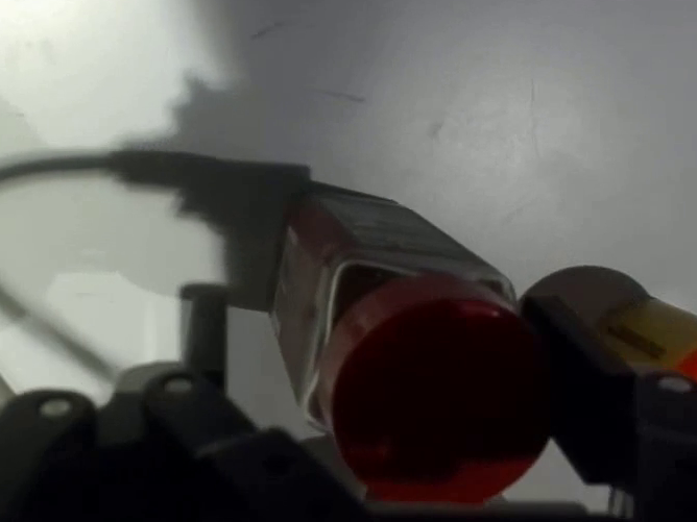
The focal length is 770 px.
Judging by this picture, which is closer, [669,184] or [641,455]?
[641,455]

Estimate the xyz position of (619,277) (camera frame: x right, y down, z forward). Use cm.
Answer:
(9.0, 0.5, 27.5)

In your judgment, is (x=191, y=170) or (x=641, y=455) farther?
(x=191, y=170)

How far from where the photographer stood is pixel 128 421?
117 mm

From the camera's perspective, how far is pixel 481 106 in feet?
0.81

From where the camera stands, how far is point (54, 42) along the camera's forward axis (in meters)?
0.21

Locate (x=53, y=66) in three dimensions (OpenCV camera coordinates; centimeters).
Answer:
(-8.7, -5.8, 21.4)

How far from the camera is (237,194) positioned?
0.24 metres

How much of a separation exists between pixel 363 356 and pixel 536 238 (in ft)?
0.43

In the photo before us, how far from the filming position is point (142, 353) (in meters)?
0.25

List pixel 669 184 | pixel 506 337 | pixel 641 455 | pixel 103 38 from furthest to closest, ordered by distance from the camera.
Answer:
pixel 669 184 > pixel 103 38 > pixel 506 337 > pixel 641 455

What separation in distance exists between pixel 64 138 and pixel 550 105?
152mm

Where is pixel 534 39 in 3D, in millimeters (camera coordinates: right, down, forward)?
(56, -69, 244)

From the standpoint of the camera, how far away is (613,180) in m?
0.26

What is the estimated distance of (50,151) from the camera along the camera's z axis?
0.22 meters

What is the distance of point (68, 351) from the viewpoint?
0.24 meters

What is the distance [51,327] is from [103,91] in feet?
0.26

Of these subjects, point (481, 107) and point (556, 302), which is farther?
point (481, 107)

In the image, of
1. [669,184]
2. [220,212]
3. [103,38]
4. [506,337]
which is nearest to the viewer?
[506,337]

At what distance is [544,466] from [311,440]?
0.09m

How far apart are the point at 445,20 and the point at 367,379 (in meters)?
0.13

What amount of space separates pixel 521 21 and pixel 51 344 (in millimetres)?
179

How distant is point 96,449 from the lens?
10.9cm
